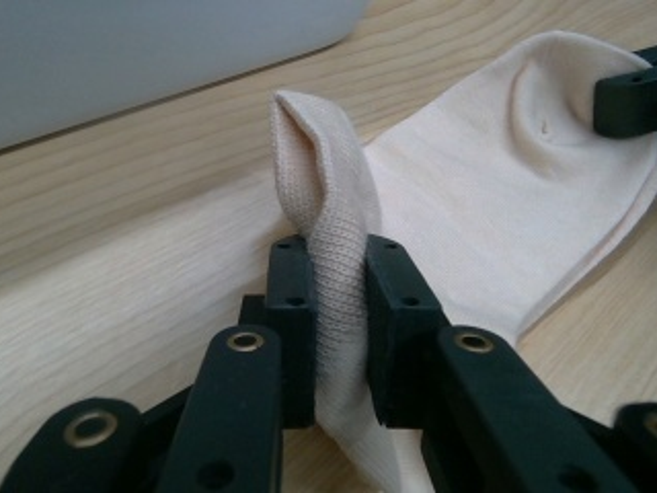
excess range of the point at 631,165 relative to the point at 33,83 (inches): 3
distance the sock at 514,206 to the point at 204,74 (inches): 5
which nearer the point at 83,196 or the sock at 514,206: point at 83,196
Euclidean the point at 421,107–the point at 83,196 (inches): 6
